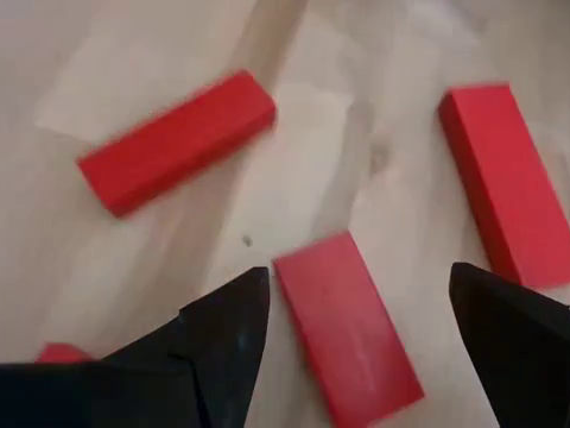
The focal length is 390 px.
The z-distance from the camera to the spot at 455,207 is fifteen centimetres.
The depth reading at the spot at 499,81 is seventeen centimetres.
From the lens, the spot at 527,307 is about seven centimetres away.
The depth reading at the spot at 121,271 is fourteen centimetres.
